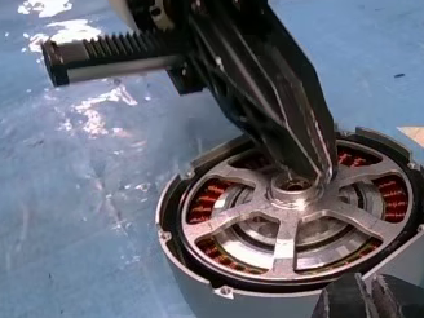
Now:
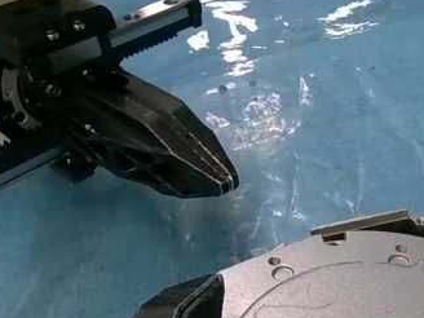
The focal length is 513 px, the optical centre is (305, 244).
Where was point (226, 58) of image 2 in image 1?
hidden
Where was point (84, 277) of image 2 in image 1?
[32, 228]
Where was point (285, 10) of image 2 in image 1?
hidden
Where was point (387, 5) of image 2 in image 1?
hidden
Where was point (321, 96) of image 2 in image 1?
hidden
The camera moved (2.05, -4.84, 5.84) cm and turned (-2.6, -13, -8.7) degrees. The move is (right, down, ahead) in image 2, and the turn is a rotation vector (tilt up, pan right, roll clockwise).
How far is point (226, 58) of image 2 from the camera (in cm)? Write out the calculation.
In image 1: hidden, so can't triangulate
Depth ≈ 32.6 cm
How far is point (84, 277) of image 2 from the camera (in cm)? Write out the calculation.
In image 1: (32, 228)
Lens distortion: small
Corrected for the turn = (32, 228) rotated by (2.6, 13, 8.7) degrees = (173, 178)
Parallax in y = 178 − 277 = -99 px
Pixels from centre = 178 − 244 = -66 px
Depth = (focal length × move down − pixels from centre × move ahead) ÷ parallax = (513 × (-4.84) − (-66) × 5.84) ÷ (-99) = (-2482.92 − (-385.44)) ÷ (-99) = -2097.48 ÷ (-99) = 21.2 cm
